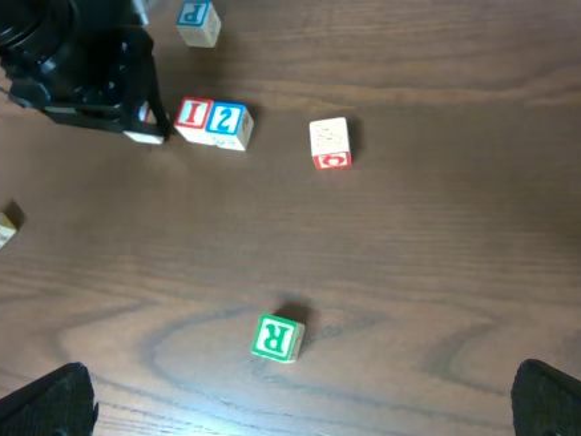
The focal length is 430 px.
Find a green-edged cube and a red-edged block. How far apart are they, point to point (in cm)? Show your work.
Green-edged cube: pixel (278, 336), depth ≈ 31.3 cm
Red-edged block: pixel (196, 107), depth ≈ 37.6 cm
Offset across the image ≈ 20.0 cm
Depth offset = 37.6 - 31.3 = 6.3 cm
Total distance = √(offset across the image² + depth offset²) = √(20.0² + 6.3²) = 21.0 cm
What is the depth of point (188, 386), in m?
0.348
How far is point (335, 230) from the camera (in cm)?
35.6
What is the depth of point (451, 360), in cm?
31.4
